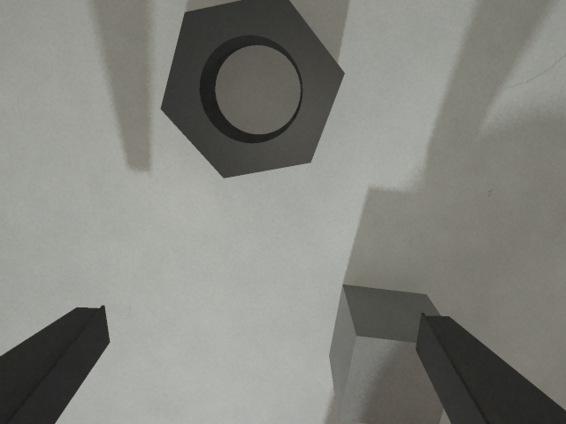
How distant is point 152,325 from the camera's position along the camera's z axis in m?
0.135

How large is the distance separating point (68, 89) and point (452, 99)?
0.110 m

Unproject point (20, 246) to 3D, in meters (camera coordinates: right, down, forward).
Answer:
(-0.086, 0.011, 0.127)

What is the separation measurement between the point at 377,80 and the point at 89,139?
86mm

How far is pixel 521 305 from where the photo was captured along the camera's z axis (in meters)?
0.130

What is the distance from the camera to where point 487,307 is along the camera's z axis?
0.428 feet

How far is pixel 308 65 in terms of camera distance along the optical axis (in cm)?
8.9

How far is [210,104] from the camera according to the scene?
0.102 m

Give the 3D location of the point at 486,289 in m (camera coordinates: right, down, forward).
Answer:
(0.067, 0.026, 0.128)

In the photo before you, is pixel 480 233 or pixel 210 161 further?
pixel 480 233

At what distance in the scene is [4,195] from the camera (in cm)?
12.1

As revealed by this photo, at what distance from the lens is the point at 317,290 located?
129mm

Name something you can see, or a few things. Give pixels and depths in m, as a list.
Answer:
- cube [381,359]: 0.104 m
- nut [203,65]: 0.090 m

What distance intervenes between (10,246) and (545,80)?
6.70 inches

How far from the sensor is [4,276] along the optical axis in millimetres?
130

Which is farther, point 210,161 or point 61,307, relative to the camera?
point 61,307

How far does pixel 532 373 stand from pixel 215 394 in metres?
0.114
